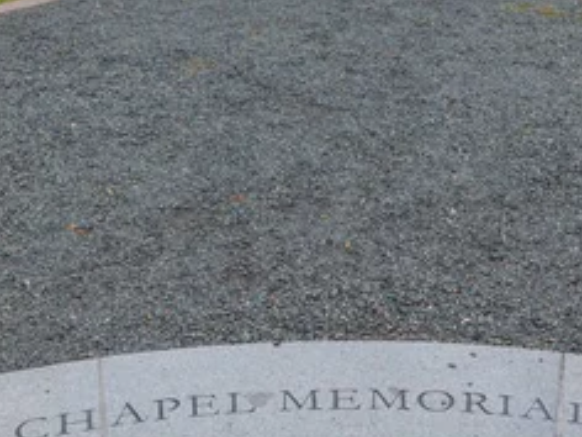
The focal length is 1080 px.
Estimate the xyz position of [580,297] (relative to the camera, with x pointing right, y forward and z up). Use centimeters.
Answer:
(108, 401, -29)

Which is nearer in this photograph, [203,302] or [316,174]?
[203,302]

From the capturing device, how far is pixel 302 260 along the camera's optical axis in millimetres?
4351

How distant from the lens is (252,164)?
537cm

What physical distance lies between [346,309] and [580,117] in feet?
8.67

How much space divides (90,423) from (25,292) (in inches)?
39.6

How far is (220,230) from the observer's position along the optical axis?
462 cm

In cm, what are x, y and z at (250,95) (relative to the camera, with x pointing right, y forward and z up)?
(-24, 647, 75)

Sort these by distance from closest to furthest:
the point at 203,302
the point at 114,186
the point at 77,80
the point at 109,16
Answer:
the point at 203,302 → the point at 114,186 → the point at 77,80 → the point at 109,16

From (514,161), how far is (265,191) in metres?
1.30

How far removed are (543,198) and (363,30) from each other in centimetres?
343

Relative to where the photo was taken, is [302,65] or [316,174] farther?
[302,65]

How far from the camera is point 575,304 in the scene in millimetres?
3956

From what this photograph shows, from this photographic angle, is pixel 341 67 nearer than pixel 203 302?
No

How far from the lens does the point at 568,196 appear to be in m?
4.93

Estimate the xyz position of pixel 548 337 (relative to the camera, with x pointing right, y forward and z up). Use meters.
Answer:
(0.89, 3.74, -0.41)

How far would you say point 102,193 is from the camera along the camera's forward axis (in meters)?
5.02

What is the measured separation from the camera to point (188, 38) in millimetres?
7813

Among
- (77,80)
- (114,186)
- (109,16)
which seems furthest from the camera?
(109,16)

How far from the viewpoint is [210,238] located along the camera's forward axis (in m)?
4.56

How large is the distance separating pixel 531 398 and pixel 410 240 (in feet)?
4.25

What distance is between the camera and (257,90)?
658 centimetres

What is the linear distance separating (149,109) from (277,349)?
2866 millimetres
